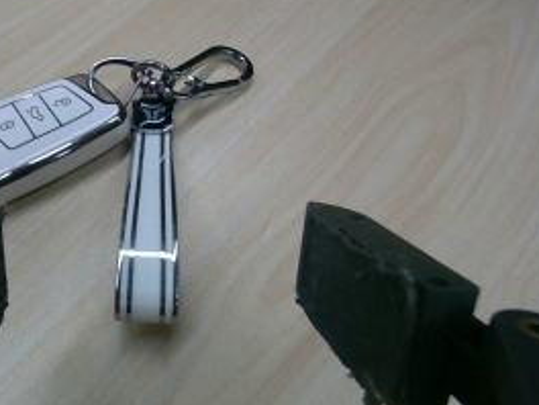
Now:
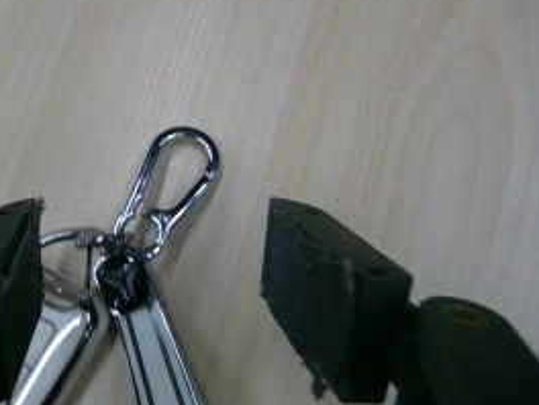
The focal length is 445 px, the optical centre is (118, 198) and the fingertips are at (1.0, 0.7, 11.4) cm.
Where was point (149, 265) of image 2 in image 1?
[174, 115]
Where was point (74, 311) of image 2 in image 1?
[112, 106]
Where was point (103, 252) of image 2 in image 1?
[145, 92]
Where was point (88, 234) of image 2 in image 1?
[143, 73]
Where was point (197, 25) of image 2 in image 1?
[270, 6]
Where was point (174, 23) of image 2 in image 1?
[255, 0]
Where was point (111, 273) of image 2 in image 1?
[145, 105]
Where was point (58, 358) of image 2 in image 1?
[85, 127]
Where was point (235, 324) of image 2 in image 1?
[218, 175]
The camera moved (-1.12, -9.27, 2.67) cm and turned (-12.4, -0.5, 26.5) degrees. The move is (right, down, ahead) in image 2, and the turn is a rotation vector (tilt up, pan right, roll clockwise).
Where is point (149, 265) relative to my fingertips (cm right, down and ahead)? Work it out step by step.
Match in image 1: (174, 115)
Lens distortion: small
Corrected for the turn = (174, 115) rotated by (12.4, 0.5, -26.5) degrees = (113, -6)
Disparity in y = -6 - 265 = -271 px
Pixels from centre = -6 - 198 = -204 px
Depth = (focal length * move down - pixels from centre * move ahead) / disparity = (445 * (-9.27) - (-204) * 2.67) / (-271) = (-4125.15 - (-544.68)) / (-271) = -3580.47 / (-271) = 13.2 cm
Right of the camera = (x - centre x) * depth / focal length = (149 - 118) * 13.2 / 445 = 0.9 cm
Down from the camera = (y - centre y) * depth / focal length = (265 - 198) * 13.2 / 445 = 2.0 cm
From the fingertips = (right, down, depth) - fingertips = (0.9, 2.0, 13.2) - (1.0, 0.7, 11.4) = (-0.1, 1.3, 1.8) cm
Between the fingers? maybe
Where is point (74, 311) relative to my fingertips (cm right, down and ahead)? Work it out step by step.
Match in image 1: (112, 106)
Lens distortion: small
Corrected for the turn = (112, 106) rotated by (12.4, 0.5, -26.5) degrees = (49, 16)
Disparity in y = 16 - 311 = -295 px
Pixels from centre = 16 - 198 = -182 px
Depth = (focal length * move down - pixels from centre * move ahead) / disparity = (445 * (-9.27) - (-182) * 2.67) / (-295) = (-4125.15 - (-485.94)) / (-295) = -3639.21 / (-295) = 12.3 cm
Right of the camera = (x - centre x) * depth / focal length = (74 - 118) * 12.3 / 445 = -1.2 cm
Down from the camera = (y - centre y) * depth / focal length = (311 - 198) * 12.3 / 445 = 3.1 cm
From the fingertips = (right, down, depth) - fingertips = (-1.2, 3.1, 12.3) - (1.0, 0.7, 11.4) = (-2.2, 2.4, 0.9) cm
Between the fingers? no
